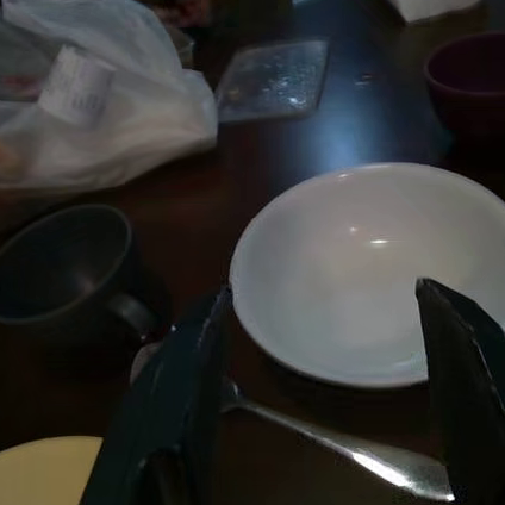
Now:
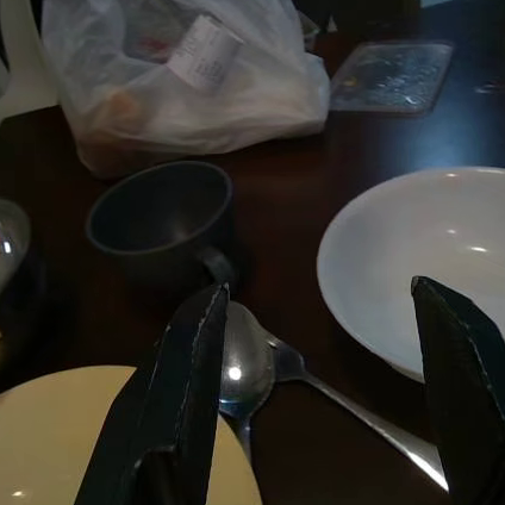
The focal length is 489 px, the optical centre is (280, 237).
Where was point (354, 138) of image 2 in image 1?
[248, 148]
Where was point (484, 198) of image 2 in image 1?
[378, 193]
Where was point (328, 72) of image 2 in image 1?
[210, 85]
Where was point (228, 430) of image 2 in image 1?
hidden
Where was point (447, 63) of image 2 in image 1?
[324, 59]
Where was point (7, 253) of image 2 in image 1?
out of view
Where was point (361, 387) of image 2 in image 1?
[298, 402]
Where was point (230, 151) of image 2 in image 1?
[124, 182]
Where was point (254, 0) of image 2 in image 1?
[119, 24]
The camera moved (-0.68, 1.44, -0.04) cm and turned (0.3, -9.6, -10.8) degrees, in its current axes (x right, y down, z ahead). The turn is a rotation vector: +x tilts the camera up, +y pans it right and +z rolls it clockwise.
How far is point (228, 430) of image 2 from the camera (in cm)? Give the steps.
Match in image 1: hidden, so can't triangulate
Depth by eye ~ 22.9 cm
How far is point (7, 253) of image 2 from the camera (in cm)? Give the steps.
Match in image 1: out of view, so can't triangulate
Depth by eye ~ 29.7 cm
